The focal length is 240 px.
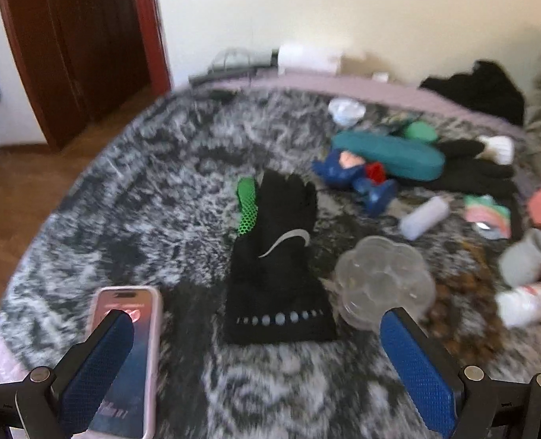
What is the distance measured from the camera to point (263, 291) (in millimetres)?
232

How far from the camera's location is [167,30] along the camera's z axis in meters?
0.660

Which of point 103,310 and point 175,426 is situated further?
point 103,310

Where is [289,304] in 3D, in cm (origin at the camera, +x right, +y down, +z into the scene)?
(1.8, 7.7, 22.3)

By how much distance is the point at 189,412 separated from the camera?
0.170 m

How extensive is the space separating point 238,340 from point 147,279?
0.430 ft

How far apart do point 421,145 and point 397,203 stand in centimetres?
9.7

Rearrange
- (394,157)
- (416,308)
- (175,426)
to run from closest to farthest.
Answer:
(175,426) → (416,308) → (394,157)

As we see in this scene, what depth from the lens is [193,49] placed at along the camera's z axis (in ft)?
2.312

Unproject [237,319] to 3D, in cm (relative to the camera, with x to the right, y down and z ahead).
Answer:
(-2.9, 9.1, 21.8)

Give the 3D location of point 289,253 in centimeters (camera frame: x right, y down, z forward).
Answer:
(1.9, 3.3, 24.6)

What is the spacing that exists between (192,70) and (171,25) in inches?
7.60

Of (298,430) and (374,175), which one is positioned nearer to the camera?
(298,430)

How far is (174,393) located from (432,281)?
0.916ft

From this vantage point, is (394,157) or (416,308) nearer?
(416,308)

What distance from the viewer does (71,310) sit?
0.225m

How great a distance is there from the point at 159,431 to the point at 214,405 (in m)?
0.061

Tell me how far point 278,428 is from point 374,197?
256 mm

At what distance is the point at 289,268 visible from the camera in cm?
23.9

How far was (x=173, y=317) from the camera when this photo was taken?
235 millimetres

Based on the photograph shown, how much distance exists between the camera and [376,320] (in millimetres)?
227

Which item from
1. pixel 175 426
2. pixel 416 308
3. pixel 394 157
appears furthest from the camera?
pixel 394 157

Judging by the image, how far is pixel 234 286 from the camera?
0.784 ft
